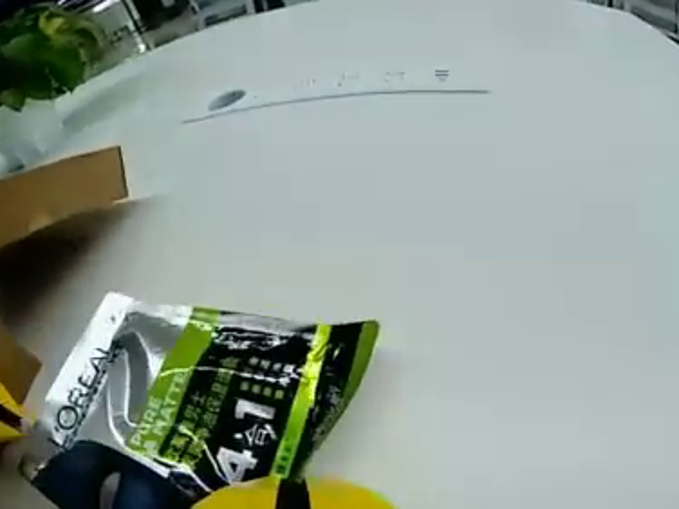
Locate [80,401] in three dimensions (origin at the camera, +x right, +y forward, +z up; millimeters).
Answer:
(-128, 146, -70)

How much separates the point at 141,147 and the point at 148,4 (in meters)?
5.887

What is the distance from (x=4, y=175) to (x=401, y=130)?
0.785 meters

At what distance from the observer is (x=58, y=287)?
0.725 ft

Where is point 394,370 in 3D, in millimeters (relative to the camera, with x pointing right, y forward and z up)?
(21, 137, -43)

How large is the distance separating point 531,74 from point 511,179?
0.177m

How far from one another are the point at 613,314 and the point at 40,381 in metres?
0.301

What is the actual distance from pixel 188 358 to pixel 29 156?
64.0 centimetres

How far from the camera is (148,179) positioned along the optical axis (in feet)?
0.947

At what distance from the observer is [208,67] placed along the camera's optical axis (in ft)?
1.626

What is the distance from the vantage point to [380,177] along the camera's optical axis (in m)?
0.217

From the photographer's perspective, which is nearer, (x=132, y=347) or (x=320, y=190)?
(x=132, y=347)

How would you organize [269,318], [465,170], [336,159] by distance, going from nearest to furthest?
[269,318] → [465,170] → [336,159]

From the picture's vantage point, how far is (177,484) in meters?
0.114

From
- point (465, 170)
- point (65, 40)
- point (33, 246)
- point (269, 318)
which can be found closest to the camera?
point (269, 318)

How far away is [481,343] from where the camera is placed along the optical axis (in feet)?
0.450

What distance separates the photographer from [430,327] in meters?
0.146

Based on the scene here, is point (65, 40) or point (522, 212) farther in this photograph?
point (65, 40)

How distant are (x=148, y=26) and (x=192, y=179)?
19.580ft

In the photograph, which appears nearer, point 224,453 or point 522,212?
point 224,453

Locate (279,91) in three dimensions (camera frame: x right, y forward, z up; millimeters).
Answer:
(-55, 348, 163)

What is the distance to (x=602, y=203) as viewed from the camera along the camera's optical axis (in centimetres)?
17.5

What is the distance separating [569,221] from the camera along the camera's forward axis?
170 millimetres
